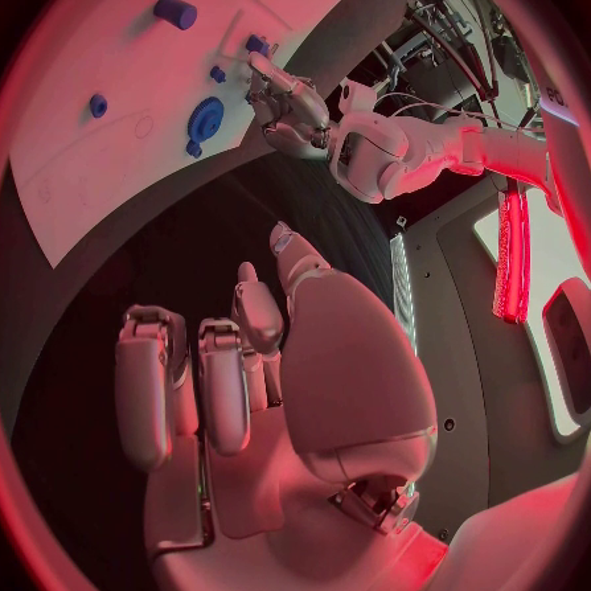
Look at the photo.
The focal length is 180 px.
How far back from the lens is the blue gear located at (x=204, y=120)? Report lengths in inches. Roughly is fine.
It's about 7 in away.
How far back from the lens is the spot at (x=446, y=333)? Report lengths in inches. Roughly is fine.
It's about 50 in away.
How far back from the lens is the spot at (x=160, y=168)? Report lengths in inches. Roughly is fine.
It's about 8 in away.
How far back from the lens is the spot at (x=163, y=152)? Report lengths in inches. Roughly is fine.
It's about 7 in away.
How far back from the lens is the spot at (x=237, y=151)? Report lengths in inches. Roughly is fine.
It's about 16 in away.
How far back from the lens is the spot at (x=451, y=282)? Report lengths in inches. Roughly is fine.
It's about 58 in away.
